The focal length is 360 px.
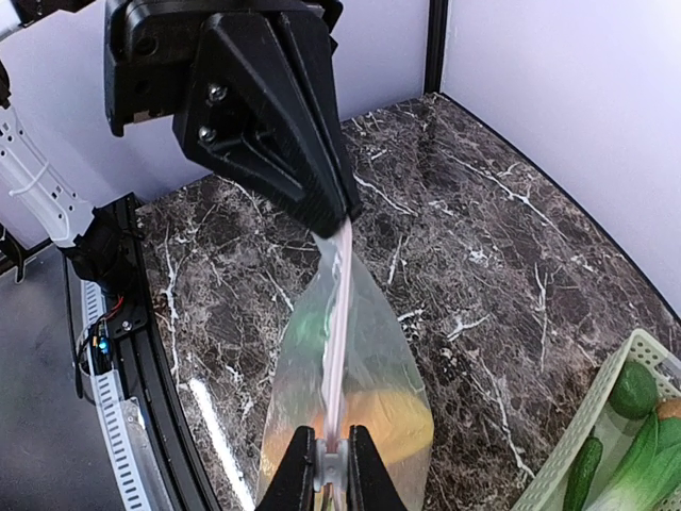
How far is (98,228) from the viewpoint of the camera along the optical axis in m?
0.413

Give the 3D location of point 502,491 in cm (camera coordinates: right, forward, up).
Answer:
(19.6, 32.3, -26.7)

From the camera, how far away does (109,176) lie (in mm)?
600

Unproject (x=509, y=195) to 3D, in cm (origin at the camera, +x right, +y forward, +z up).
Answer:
(30.6, 56.9, 10.4)

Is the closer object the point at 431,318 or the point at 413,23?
the point at 431,318

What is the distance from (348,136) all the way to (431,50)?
0.307 metres

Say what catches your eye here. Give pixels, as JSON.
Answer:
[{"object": "zipper", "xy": [338, 331]}]

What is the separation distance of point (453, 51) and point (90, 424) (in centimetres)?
96.2

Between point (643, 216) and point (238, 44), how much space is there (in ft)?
2.104

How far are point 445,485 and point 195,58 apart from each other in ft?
1.423

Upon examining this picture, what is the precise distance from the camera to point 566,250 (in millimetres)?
496

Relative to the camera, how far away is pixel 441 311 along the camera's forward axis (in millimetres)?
462

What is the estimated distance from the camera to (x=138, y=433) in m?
0.385

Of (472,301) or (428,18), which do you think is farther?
(428,18)

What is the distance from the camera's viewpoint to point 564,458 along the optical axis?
0.288 m

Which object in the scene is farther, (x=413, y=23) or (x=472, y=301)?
(x=413, y=23)

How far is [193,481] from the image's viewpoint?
352 mm

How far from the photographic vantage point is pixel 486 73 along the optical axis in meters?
0.638
